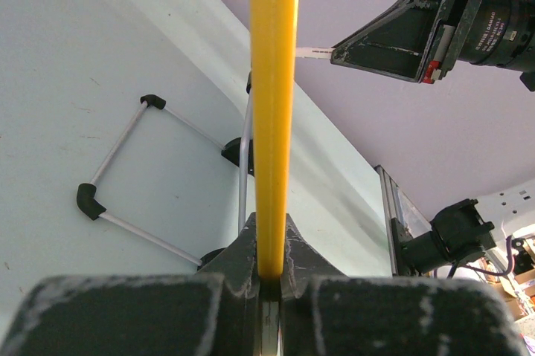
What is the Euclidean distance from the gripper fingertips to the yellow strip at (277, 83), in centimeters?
About 10.1 centimeters straight-line.
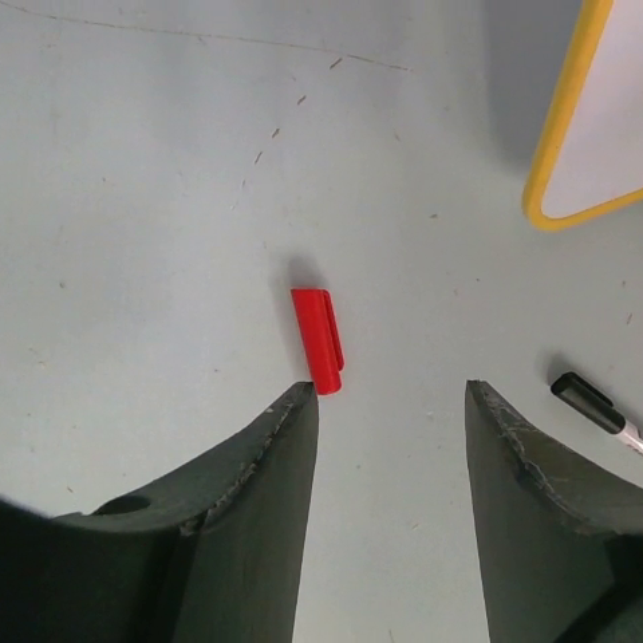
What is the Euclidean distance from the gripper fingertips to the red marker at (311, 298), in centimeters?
About 7.6 centimeters straight-line.
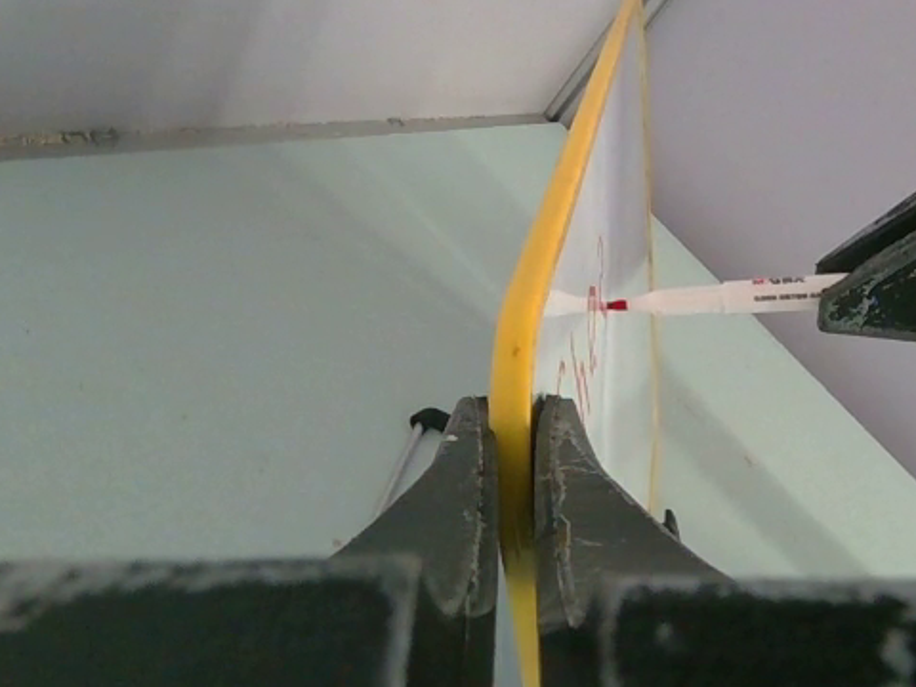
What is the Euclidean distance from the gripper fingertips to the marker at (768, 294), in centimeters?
About 12.4 centimeters straight-line.
